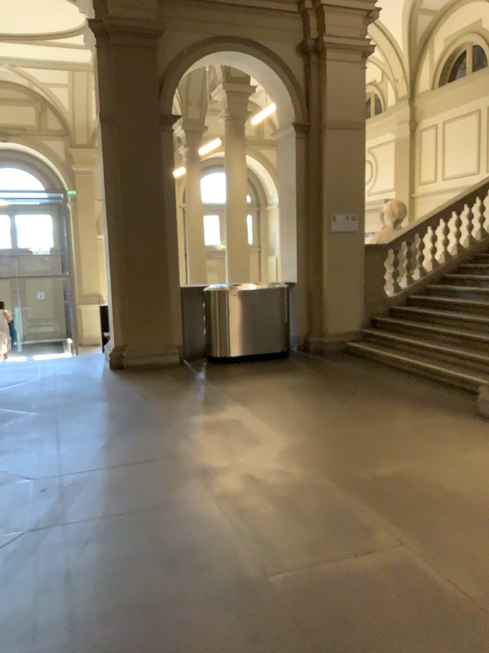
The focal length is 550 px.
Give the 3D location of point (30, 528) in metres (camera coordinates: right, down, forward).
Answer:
(-1.15, 1.09, 2.94)

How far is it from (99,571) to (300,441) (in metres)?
1.98

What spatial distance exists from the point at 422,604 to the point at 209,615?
87 cm

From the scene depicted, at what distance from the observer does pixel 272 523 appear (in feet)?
9.56

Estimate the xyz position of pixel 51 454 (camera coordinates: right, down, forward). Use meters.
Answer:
(-1.43, 0.95, 4.02)

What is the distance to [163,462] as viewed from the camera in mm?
3805

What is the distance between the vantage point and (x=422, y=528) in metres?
2.82

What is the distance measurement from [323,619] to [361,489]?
1.22 metres

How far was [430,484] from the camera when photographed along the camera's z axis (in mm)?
3338

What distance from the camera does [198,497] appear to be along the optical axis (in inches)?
127

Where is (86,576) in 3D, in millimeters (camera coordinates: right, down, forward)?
(-718, 1136, 2475)

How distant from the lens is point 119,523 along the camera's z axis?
2.95m

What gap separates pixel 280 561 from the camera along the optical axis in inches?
101

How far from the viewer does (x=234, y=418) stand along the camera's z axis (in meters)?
4.73

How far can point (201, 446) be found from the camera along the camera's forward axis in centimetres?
408
